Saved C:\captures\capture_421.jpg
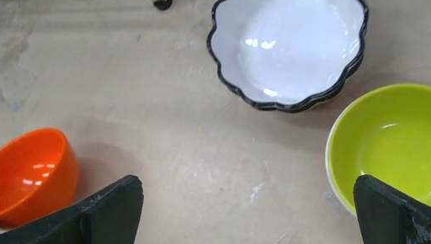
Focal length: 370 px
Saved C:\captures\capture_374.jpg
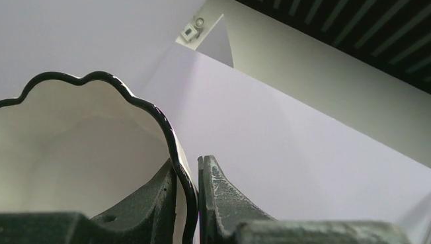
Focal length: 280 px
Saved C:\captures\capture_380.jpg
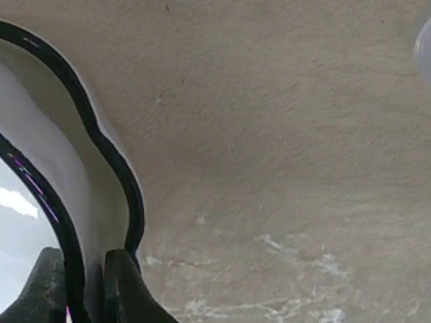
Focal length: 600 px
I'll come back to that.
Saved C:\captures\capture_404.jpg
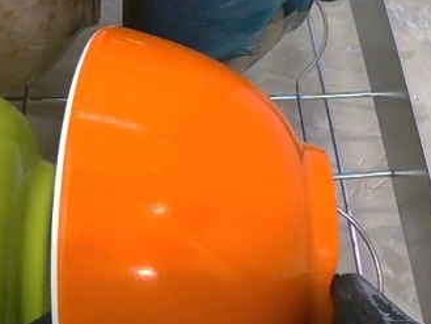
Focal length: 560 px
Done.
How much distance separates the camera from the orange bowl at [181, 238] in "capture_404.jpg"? 0.104 metres
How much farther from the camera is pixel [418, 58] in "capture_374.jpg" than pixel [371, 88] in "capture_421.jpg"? 1.750 metres
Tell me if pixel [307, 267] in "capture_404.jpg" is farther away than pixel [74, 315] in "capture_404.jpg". Yes
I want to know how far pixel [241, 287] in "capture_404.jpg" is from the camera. 0.107 metres
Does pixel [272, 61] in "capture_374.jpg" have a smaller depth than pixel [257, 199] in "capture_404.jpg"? No
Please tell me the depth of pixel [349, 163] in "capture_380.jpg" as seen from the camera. 0.183 metres
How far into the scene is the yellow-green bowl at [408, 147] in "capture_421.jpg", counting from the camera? 0.299 metres
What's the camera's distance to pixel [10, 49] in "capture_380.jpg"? 0.167 metres
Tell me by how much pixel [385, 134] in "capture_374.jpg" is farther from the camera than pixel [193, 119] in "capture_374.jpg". 1.354 metres
